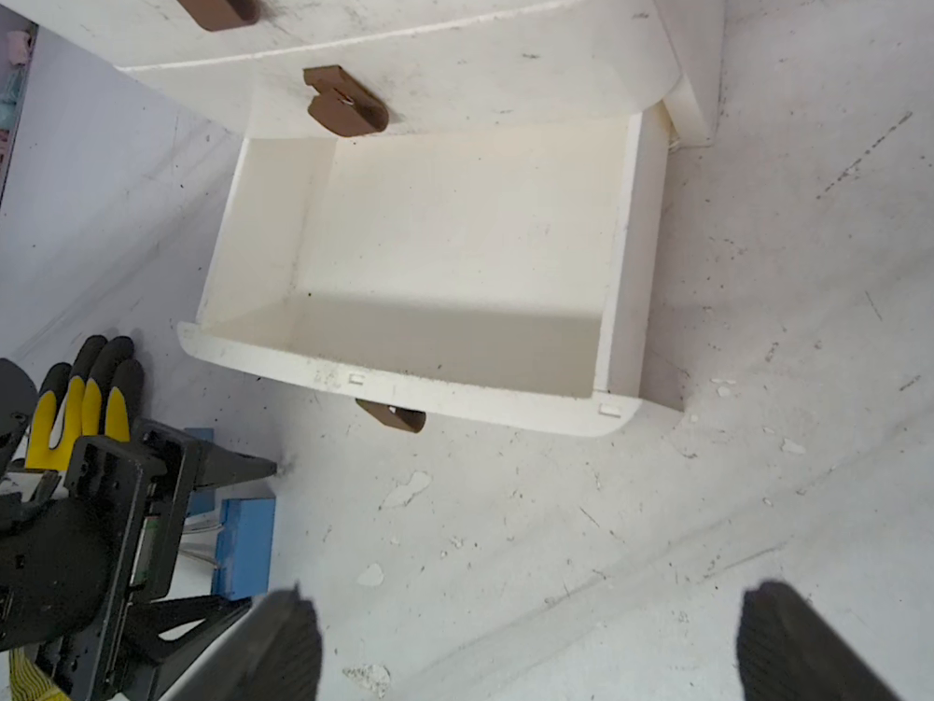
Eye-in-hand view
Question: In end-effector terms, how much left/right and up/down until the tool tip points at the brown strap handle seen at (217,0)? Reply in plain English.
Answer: Centering the claw on the brown strap handle seen at (217,0) means moving it 10.0 centimetres left and 6.8 centimetres up.

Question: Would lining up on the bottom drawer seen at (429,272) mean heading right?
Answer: no

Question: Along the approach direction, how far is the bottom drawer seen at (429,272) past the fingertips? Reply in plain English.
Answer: In the pointing direction, the distance still to close between the jaws and the bottom drawer seen at (429,272) is 27.9 centimetres.

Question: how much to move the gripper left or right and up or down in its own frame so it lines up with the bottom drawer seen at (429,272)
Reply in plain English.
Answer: The in-plane displacement from the gripper axis to the bottom drawer seen at (429,272) amounts to 5.8 centimetres left and 8.8 centimetres down.

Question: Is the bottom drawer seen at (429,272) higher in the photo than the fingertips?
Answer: Yes.

